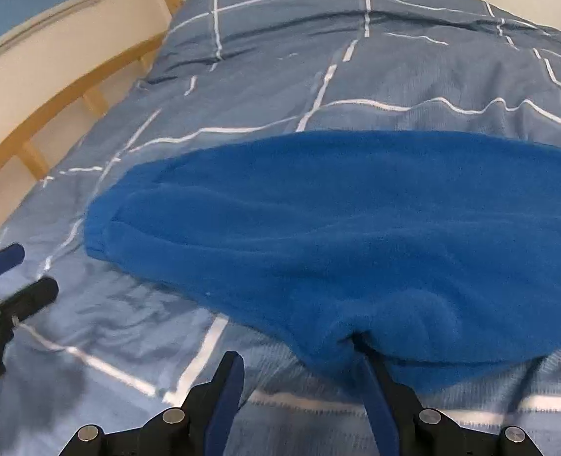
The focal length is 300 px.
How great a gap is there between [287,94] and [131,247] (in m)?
0.25

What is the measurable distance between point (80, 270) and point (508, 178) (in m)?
0.39

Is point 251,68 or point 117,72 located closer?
point 251,68

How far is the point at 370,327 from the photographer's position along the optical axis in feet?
0.35

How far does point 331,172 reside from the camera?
20.6 cm

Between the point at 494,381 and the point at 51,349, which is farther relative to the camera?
the point at 51,349

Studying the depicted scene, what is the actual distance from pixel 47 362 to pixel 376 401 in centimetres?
25.9

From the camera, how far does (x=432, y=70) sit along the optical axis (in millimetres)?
288

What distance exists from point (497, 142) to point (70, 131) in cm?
102.1

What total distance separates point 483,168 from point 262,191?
159mm

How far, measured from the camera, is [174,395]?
0.450 feet

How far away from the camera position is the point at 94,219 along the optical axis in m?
0.22

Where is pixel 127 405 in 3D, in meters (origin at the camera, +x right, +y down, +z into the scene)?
(-0.094, 0.100, 0.140)

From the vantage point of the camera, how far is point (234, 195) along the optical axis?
210mm

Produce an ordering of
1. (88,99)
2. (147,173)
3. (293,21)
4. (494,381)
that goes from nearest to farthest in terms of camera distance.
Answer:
(494,381) < (147,173) < (293,21) < (88,99)

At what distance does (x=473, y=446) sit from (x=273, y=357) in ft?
0.34

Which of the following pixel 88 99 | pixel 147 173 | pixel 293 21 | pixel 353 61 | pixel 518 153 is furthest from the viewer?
pixel 88 99

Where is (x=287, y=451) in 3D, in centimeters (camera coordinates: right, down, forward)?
(0.2, 9.5, 10.4)

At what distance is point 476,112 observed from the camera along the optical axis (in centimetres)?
22.9

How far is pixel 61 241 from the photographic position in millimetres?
354

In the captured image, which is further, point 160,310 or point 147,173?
point 147,173

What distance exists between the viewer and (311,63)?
389 mm

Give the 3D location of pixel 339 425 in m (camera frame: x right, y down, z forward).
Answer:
(0.025, 0.085, 0.109)
